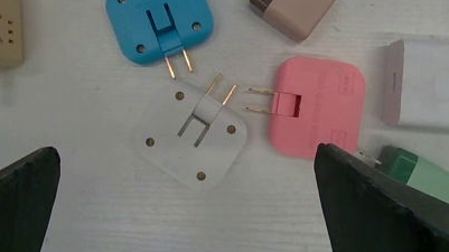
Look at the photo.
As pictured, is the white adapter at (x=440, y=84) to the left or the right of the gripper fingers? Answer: Right
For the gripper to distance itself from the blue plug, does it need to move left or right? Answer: Right
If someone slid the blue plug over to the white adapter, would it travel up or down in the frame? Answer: Down
